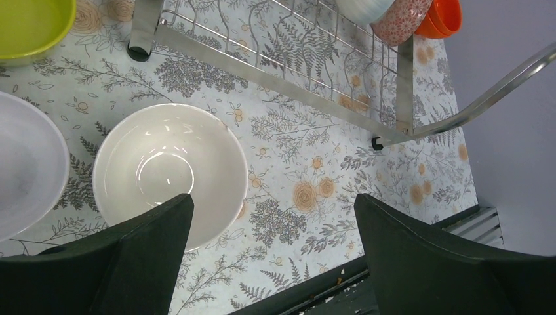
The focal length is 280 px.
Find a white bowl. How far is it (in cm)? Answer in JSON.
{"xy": [170, 152], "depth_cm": 27.7}
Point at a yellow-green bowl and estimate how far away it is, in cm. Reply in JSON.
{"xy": [35, 20], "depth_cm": 25.1}
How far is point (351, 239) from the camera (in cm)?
42.7
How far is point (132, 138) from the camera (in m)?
0.225
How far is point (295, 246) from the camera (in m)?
0.372
